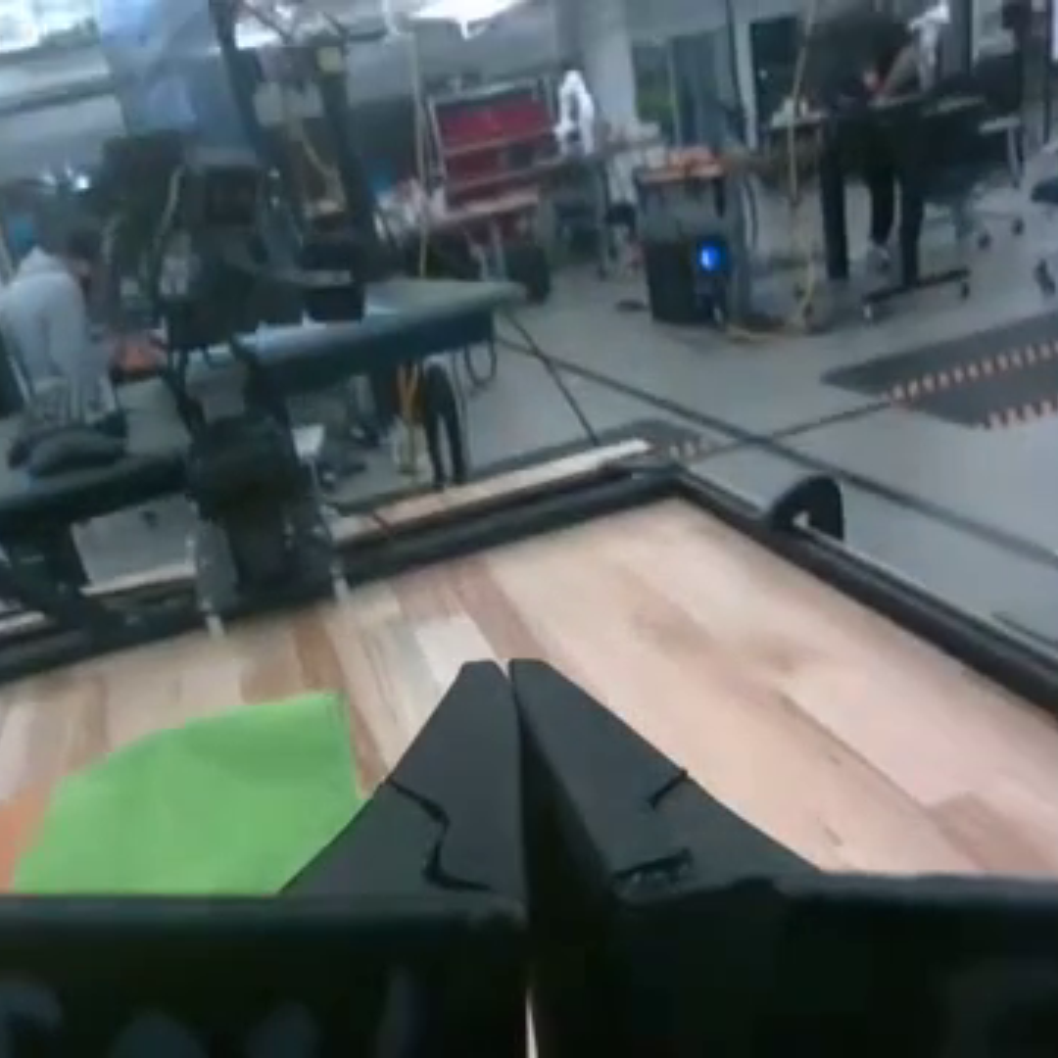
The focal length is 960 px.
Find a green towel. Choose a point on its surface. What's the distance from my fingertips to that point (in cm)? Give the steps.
Where the fingertips would meet: at (493, 696), depth ~ 10.9 cm
Green towel: at (198, 818), depth ~ 40.3 cm
Forward = object depth - fingertip depth = 40.3 - 10.9 = 29.4 cm
Right of the fingertips ~ -9.6 cm
Down from the fingertips ~ 10.2 cm
Distance = sqrt(forward**2 + right**2 + down**2) = sqrt(29.4**2 + (-9.6)**2 + 10.2**2) = 32.6 cm
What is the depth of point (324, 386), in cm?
120.6
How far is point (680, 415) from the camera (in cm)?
390.0
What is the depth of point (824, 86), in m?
4.221
